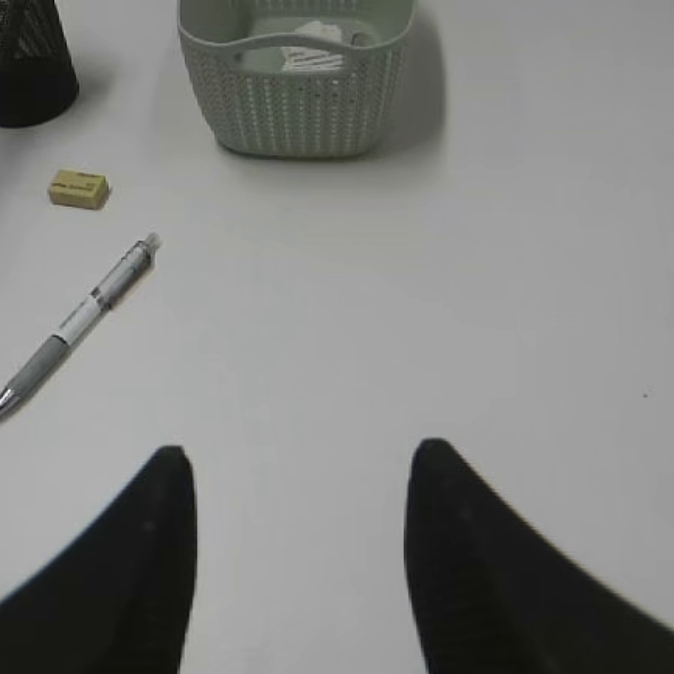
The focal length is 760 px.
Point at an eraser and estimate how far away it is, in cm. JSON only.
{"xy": [70, 190], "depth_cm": 48.9}
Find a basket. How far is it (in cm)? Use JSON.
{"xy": [264, 109], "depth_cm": 48.1}
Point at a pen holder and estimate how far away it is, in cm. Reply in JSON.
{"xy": [8, 50], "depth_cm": 50.5}
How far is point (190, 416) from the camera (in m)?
0.395
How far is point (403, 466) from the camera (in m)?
0.375
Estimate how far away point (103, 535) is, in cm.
9.0
